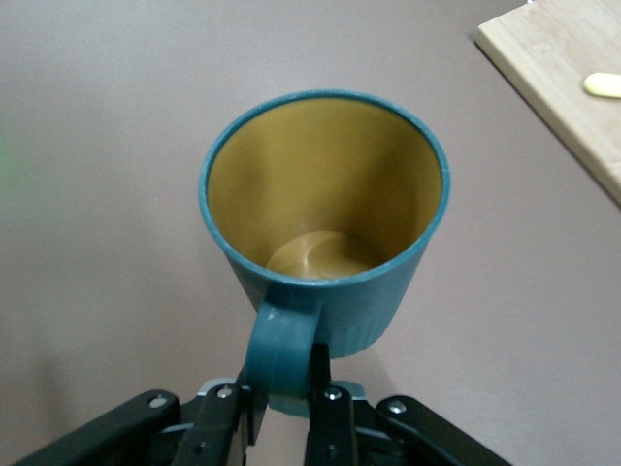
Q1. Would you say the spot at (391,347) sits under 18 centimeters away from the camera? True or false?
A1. False.

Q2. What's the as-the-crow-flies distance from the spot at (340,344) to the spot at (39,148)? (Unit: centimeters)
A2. Around 39.8 centimeters.

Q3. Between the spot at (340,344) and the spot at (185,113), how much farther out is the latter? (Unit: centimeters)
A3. Around 23.2 centimeters.

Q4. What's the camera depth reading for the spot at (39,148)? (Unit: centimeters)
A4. Around 38.3 centimeters.

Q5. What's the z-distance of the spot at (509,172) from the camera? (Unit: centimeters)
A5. Around 32.4 centimeters.

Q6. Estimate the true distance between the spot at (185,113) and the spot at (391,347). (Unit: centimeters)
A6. Around 29.8 centimeters.

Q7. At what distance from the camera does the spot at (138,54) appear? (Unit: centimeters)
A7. Around 41.6 centimeters.

